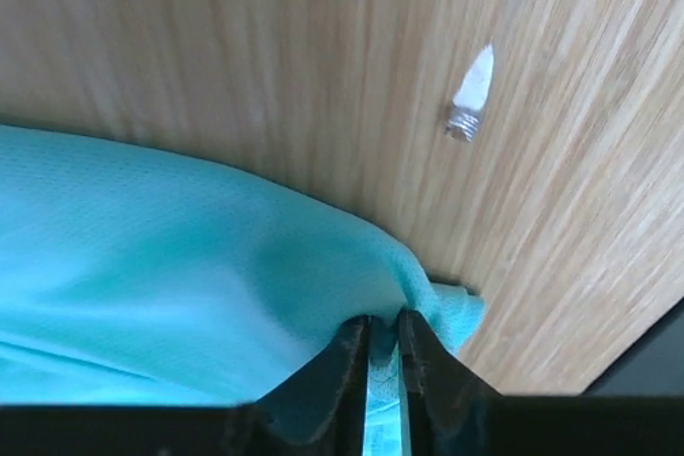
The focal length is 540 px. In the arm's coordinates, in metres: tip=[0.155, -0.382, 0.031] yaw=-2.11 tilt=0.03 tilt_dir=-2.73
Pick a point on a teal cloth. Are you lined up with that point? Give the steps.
Teal cloth: pixel (135, 274)
Where the gripper would land: (386, 314)
Error right in the picture ≈ -0.066 m
Error up in the picture ≈ 0.014 m
Picture right, in the arm's axes = (cos(yaw), sin(yaw)) = (cos(-2.11), sin(-2.11)) = (-0.513, -0.858)
Picture up, in the arm's axes = (-sin(yaw), cos(yaw)) = (0.858, -0.513)
Move = error right · picture right + error up · picture up = -0.066 · (-0.513, -0.858) + 0.014 · (0.858, -0.513) = (0.046, 0.049) m
Target = tip + move = (0.155, -0.382) + (0.046, 0.049) = (0.201, -0.333) m
Distance to move = √(0.046² + 0.049²) = 0.067 m
Lined up (within 0.02 m)? 0.067 ≥ 0.02, so no
